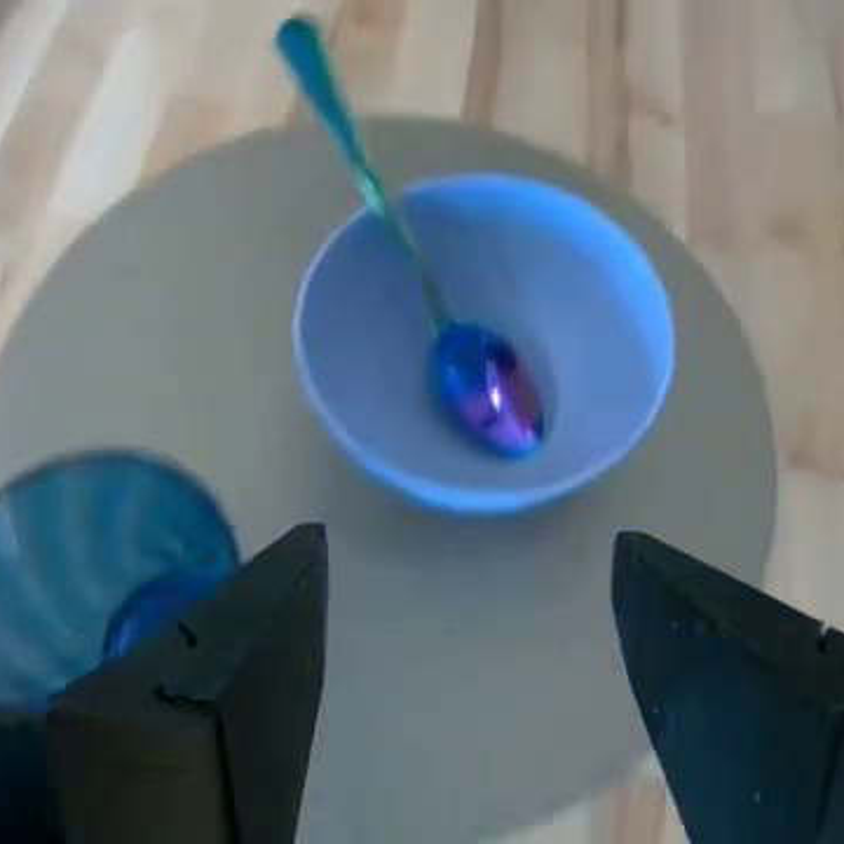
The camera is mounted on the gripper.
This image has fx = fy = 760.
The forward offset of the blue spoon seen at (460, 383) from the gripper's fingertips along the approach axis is 228 mm.
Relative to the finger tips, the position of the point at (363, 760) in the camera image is lower.
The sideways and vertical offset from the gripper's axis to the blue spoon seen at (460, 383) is 11 mm to the right and 41 mm down.
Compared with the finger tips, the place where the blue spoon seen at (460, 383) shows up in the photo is higher.
